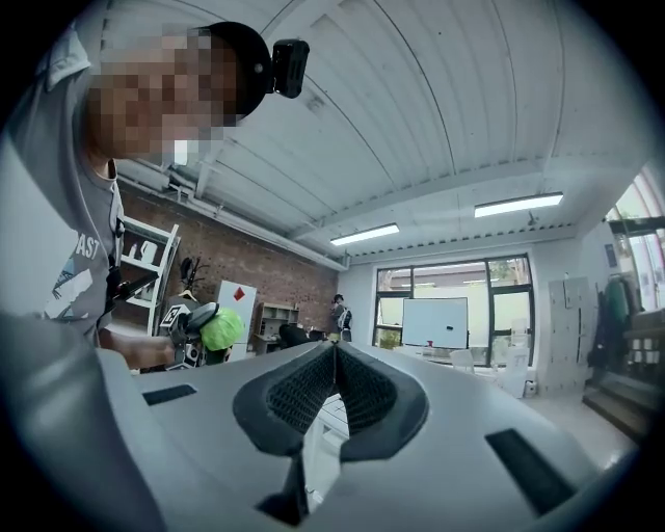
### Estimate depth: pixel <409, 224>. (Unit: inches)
roughly 100.6 in

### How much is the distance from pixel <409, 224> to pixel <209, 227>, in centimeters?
roughly 347.7 cm

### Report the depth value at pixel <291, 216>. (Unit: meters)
roughly 2.784 m

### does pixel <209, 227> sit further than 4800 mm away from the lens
no

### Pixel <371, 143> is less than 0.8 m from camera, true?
no

